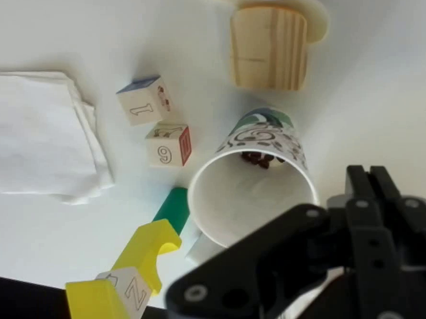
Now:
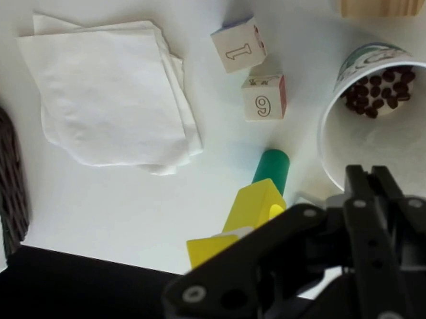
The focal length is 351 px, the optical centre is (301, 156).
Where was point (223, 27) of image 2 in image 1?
[132, 84]
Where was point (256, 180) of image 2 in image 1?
[156, 218]
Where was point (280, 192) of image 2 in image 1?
[177, 231]
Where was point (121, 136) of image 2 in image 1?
[33, 168]
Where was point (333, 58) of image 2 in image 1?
[231, 118]
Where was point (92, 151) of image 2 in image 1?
[3, 180]
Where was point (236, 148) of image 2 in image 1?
[145, 185]
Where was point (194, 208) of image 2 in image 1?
[105, 236]
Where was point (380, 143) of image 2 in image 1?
[262, 194]
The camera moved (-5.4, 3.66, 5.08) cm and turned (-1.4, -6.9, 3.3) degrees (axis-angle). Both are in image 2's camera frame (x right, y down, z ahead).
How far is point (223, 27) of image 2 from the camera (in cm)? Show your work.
Match in image 1: (132, 84)
Lens distortion: small
Without the rotation = (132, 84) rotated by (1.4, 6.9, -3.3) degrees = (177, 87)
Disparity in y = 87 − 27 = 60 px
Pixels from centre = 87 − 156 = -69 px
Depth = (focal length × move down − pixels from centre × move ahead) ÷ disparity = (351 × 3.66 − (-69) × 5.08) ÷ 60 = (1284.66 − (-350.52)) ÷ 60 = 1635.18 ÷ 60 = 27.3 cm
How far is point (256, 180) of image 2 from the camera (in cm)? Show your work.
Match in image 1: (156, 218)
Lens distortion: small
Without the rotation = (156, 218) rotated by (1.4, 6.9, -3.3) degrees = (207, 214)
Disparity in x = 207 − 256 = -49 px
Pixels from centre = 207 − 301 = -94 px
Depth = (focal length × move right − pixels from centre × move ahead) ÷ disparity = (351 × (-5.4) − (-94) × 5.08) ÷ (-49) = (-1895.4 − (-477.52)) ÷ (-49) = -1417.88 ÷ (-49) = 28.9 cm
